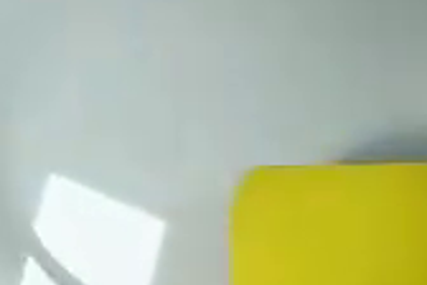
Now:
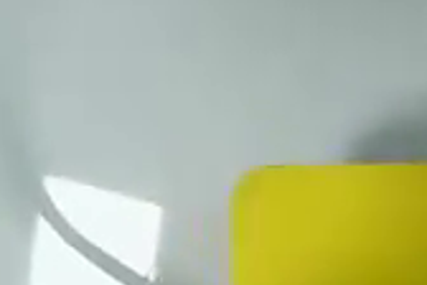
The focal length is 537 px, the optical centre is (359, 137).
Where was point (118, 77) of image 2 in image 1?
[103, 102]
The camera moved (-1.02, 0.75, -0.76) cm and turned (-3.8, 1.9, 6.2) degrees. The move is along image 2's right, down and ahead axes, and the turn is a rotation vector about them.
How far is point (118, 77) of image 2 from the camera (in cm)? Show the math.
Match in image 1: (103, 102)
Lens distortion: too large to triangulate
Depth ≈ 16.8 cm
